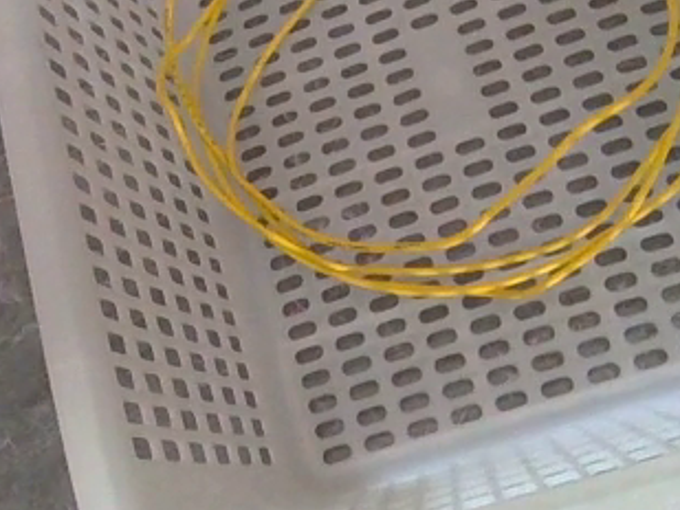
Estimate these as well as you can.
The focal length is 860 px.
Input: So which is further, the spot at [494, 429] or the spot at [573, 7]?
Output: the spot at [573, 7]
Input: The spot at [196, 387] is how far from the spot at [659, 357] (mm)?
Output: approx. 155mm
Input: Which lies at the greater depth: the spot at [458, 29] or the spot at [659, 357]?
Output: the spot at [458, 29]
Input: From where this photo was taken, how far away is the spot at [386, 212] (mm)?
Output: approx. 327mm
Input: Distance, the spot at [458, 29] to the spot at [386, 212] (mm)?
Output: approx. 79mm
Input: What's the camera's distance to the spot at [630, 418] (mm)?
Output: approx. 274mm
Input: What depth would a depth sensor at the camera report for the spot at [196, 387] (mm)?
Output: approx. 268mm
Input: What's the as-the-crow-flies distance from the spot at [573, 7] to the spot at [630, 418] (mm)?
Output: approx. 158mm
